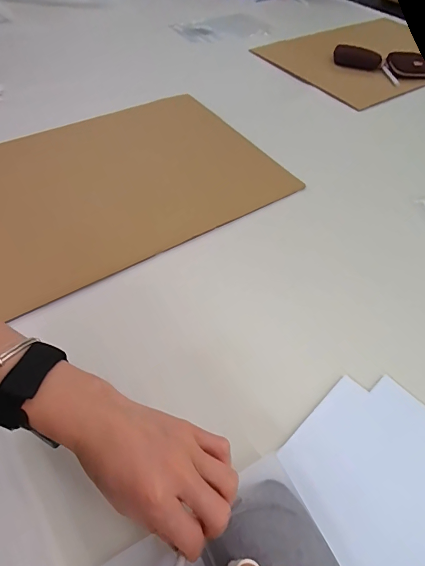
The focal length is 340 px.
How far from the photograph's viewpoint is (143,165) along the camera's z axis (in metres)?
0.717

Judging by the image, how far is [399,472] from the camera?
32.4 centimetres

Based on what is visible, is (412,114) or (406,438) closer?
(406,438)

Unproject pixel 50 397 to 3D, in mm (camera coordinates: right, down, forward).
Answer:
(-117, 82, 247)

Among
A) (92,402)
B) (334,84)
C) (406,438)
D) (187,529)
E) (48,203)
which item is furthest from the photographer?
(334,84)

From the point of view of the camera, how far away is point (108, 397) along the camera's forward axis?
0.264m

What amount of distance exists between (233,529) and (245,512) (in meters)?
0.015

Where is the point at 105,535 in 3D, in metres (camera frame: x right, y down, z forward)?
(-0.090, 0.212, 0.288)

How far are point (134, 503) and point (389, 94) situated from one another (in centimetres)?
88.4

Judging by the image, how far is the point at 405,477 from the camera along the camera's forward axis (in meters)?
0.321

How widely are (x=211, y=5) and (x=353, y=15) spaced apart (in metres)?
0.456

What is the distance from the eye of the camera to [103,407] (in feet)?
0.835

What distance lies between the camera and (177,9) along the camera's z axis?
1107 mm

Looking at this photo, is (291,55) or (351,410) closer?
(351,410)

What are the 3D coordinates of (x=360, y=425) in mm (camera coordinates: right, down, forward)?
(150, 144, 346)

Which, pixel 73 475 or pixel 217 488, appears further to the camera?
pixel 73 475

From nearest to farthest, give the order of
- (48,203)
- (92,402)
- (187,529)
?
(187,529) → (92,402) → (48,203)

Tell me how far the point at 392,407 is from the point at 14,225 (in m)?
0.703

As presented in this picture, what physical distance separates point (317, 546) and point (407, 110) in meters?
0.793

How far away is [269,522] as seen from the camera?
0.268 m

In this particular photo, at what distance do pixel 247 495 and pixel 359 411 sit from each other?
0.492ft

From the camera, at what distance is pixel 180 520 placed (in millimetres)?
224

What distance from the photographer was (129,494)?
0.740 ft
